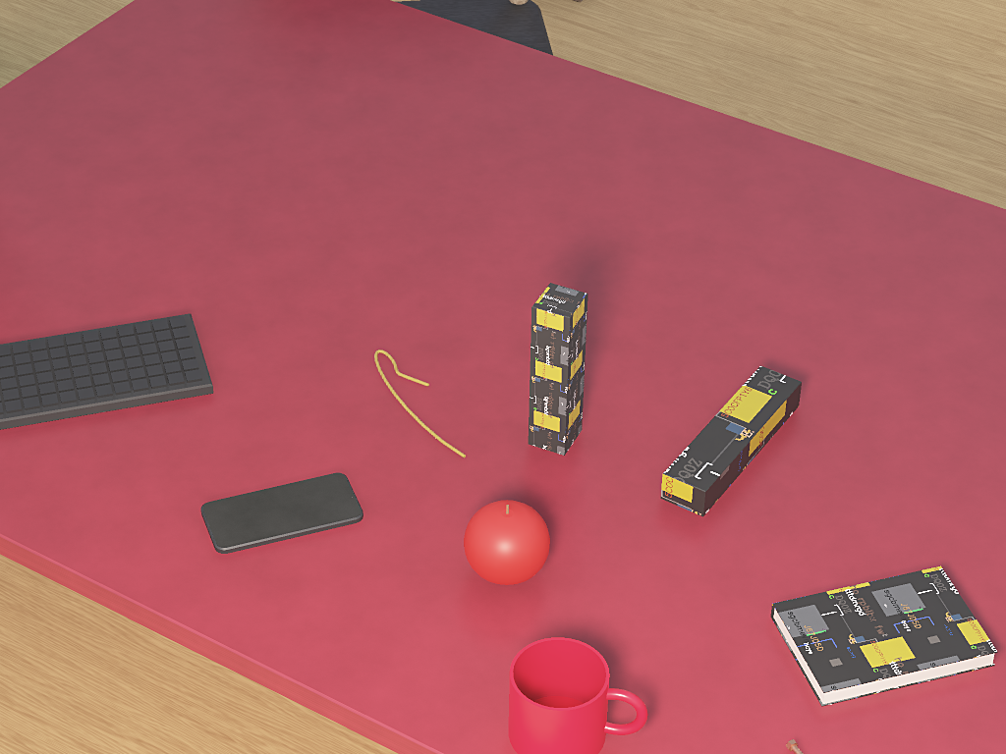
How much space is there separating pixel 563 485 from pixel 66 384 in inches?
21.25

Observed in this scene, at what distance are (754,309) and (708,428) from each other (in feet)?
0.849

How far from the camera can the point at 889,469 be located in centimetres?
236.6

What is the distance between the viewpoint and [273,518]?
228.4 centimetres

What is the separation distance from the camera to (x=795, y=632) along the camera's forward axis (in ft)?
7.076

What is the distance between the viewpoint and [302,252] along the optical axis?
2645 mm

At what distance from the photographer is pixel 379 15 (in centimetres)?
306.1

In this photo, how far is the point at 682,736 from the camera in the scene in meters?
2.079

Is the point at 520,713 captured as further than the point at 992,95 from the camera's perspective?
No

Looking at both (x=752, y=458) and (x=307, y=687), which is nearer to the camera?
(x=307, y=687)

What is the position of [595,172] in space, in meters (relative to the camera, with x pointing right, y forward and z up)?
(0.112, 2.780, 0.248)

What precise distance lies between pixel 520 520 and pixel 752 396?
0.343 m

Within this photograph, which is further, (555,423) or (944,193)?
(944,193)

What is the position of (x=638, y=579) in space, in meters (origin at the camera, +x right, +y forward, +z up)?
(0.131, 2.236, -0.197)

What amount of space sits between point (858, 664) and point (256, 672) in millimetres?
559

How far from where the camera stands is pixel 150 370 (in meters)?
2.448

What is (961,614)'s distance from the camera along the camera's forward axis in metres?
2.179

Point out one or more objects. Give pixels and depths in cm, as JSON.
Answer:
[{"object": "box", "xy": [557, 368], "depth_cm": 230.8}, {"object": "book", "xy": [882, 635], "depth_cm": 215.5}]
